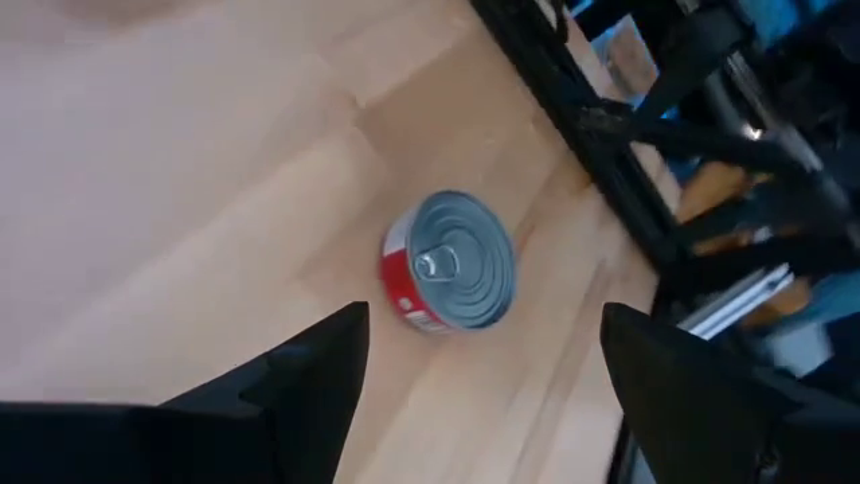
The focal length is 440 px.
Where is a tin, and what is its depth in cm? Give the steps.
Position in the image: (450, 262)
Edge pixels: (448, 190), (448, 328)
Size in the image = 328 − 190 = 138 px
Actual size ≈ 8.5 cm
Depth = focal length × actual size / size in the image = 440 × 8.5 / 138 = 27.1 cm
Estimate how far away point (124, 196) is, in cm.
19.0
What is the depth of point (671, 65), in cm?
22.4
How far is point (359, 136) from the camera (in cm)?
28.1
